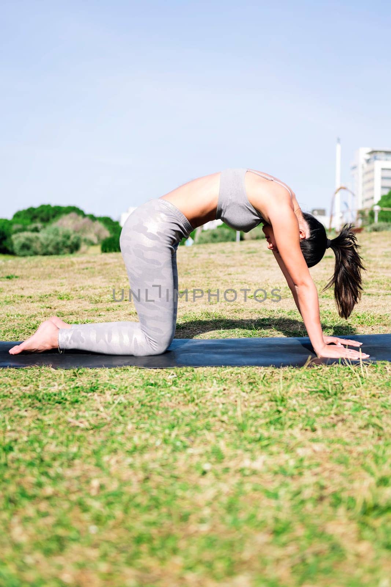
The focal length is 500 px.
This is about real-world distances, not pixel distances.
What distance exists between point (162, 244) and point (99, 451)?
5.15 feet

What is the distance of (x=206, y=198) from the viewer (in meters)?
3.06

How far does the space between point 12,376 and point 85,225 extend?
21512mm

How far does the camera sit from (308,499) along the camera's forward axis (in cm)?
149

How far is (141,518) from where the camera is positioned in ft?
4.68

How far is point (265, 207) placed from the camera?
2953 mm

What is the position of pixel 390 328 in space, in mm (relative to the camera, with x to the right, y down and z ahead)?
(1783, 317, 4547)

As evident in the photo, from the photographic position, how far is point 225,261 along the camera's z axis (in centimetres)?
1085

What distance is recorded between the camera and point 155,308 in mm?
3141

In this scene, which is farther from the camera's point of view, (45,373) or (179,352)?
(179,352)

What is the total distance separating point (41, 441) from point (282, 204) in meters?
1.84

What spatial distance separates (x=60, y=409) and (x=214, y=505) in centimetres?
105

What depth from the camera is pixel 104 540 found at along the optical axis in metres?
1.34

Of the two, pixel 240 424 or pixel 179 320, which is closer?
pixel 240 424

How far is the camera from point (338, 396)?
238 centimetres

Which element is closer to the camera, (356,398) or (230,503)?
(230,503)

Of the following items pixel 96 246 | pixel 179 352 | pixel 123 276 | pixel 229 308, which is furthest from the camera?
pixel 96 246

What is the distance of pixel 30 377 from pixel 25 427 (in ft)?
2.57

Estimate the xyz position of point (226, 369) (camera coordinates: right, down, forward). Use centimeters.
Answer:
(18, 44, 291)

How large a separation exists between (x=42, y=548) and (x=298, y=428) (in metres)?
1.06

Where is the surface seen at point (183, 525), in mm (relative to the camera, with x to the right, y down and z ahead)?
(-33, 652, 1394)

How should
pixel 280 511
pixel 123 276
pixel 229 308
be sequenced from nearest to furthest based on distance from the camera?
1. pixel 280 511
2. pixel 229 308
3. pixel 123 276

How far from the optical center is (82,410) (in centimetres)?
226
